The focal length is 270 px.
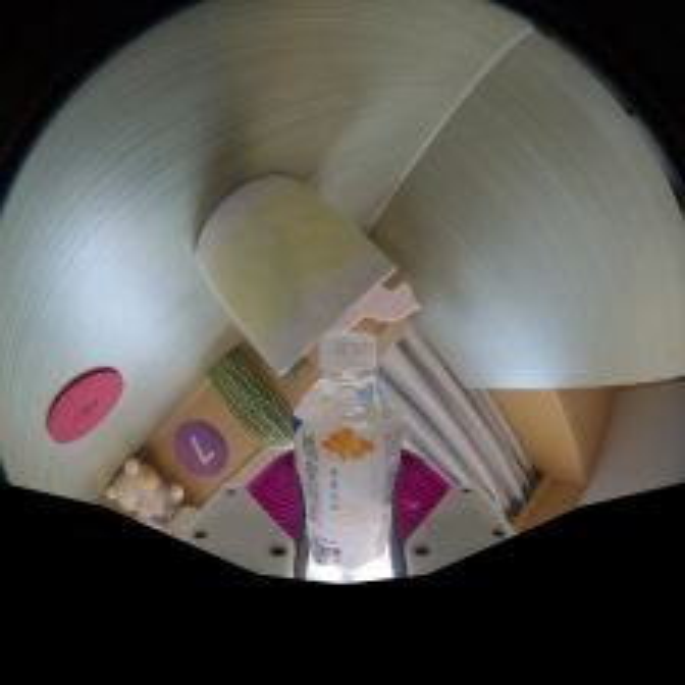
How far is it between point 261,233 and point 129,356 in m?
0.136

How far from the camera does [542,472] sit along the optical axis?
1045 millimetres

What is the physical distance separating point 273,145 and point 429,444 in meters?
0.934

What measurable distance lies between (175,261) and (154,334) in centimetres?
7.2

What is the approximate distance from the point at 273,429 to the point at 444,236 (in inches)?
14.99

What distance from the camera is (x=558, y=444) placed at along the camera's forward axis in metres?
0.811

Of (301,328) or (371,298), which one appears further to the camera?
(371,298)

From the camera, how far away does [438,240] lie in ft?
1.124

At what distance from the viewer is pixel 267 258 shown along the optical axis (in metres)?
0.113

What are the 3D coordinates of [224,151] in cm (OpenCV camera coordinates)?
(-5.0, -8.0, 8.2)

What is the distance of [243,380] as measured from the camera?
1.309 ft

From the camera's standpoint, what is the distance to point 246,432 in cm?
46.5

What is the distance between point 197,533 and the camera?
0.204 feet

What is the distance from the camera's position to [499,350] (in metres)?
0.400

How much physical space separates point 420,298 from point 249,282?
1.363 ft

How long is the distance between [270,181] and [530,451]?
1.515 metres

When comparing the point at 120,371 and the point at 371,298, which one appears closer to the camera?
the point at 120,371

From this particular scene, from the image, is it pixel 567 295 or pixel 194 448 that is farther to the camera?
pixel 194 448

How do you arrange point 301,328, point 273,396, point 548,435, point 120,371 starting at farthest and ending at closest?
point 548,435
point 273,396
point 120,371
point 301,328

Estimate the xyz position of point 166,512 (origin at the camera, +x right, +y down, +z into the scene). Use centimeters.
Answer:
(-32.5, 31.4, 32.6)

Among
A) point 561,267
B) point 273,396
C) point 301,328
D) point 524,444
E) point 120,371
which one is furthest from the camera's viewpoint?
point 524,444

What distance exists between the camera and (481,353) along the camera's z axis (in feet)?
1.470

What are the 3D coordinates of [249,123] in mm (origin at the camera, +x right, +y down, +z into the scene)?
(-39, -90, 76)
